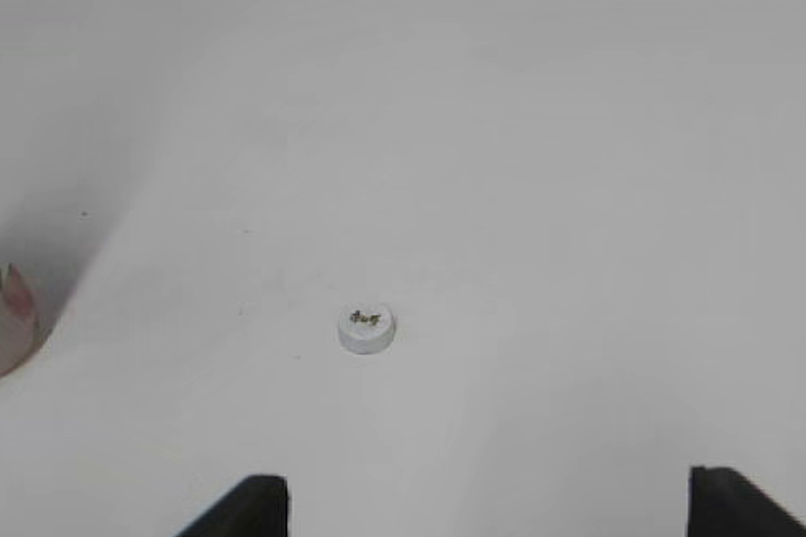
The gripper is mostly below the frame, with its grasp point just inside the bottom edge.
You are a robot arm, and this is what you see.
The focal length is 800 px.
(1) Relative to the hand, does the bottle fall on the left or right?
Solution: left
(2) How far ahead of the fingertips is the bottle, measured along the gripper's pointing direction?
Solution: 26.3 cm
